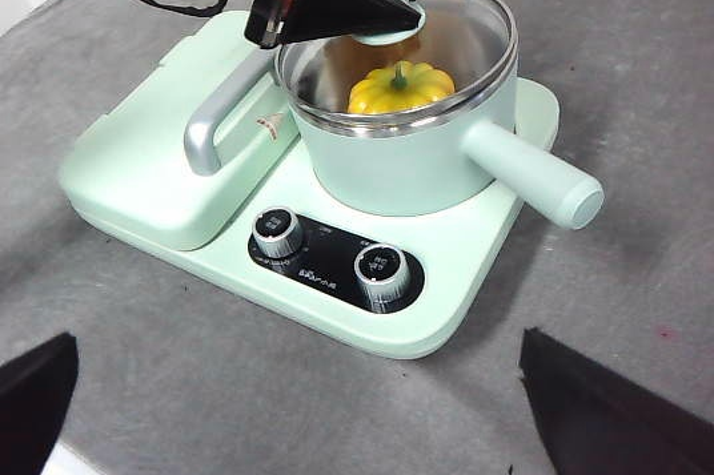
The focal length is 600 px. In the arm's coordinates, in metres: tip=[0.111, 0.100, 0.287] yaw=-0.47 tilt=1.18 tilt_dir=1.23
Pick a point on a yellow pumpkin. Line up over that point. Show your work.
Yellow pumpkin: at (404, 85)
Going straight down, the gripper lands: below the picture
Offset right in the picture ~ 0.030 m
Offset up in the picture ~ 0.300 m
Picture right, in the arm's axes = (cos(yaw), sin(yaw)) = (cos(-0.47), sin(-0.47)) = (0.892, -0.453)
Picture up, in the arm's axes = (-sin(yaw), cos(yaw)) = (0.453, 0.892)
Move = offset right * picture right + offset up * picture up = 0.030 * (0.892, -0.453) + 0.300 * (0.453, 0.892) = (0.163, 0.254) m
Goal = tip + move = (0.111, 0.100) + (0.163, 0.254) = (0.274, 0.354) m
Length of the move = sqrt(0.163**2 + 0.254**2) = 0.302 m
Lined up already (within 0.02 m)? 0.302 >= 0.02, so no
